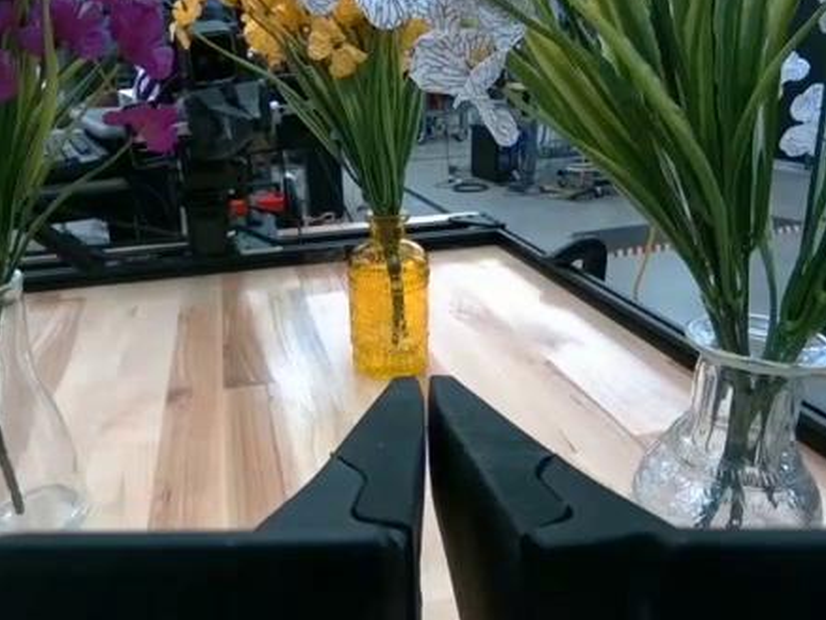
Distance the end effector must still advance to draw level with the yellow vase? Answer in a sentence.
Along the tool axis, the yellow vase sits beyond the tool tip by 37.9 cm.
